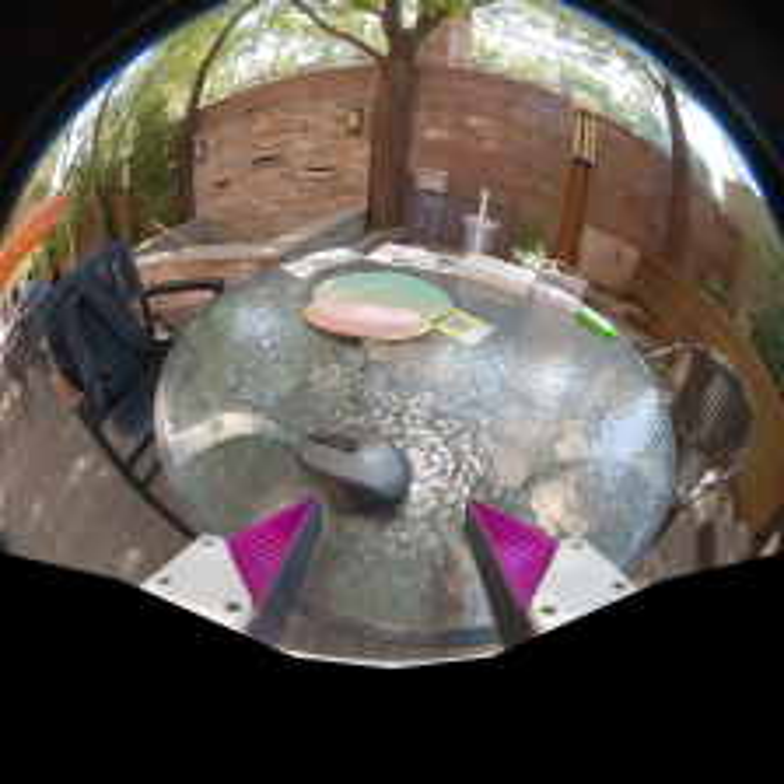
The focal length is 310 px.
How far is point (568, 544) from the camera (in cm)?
9.5
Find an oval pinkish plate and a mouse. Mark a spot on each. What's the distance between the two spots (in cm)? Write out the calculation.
Oval pinkish plate: pixel (365, 309), depth ≈ 39.3 cm
Mouse: pixel (358, 463), depth ≈ 20.8 cm
Difference in the image plane ≈ 15.8 cm
Depth difference = 39.3 − 20.8 = 18.5 cm
Total distance = √(difference in the image plane² + depth difference²) = √(15.8² + 18.5²) = 24.3 cm
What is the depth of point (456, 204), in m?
1.161
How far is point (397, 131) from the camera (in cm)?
227.0
